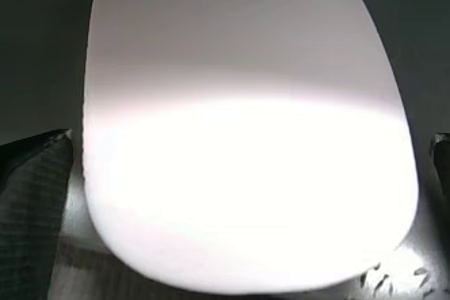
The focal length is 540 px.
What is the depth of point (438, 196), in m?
0.102
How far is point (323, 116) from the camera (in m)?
0.091
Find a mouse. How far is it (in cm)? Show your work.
Pixel: (244, 136)
Edge pixels: (83, 117), (400, 97)
Size in pixels = √((400 - 83)² + (117 - 97)²) = 318 px
Real size ≈ 5.5 cm
Distance = focal length · real size / size in pixels = 540 · 5.5 / 318 = 9.3 cm
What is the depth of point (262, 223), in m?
0.079
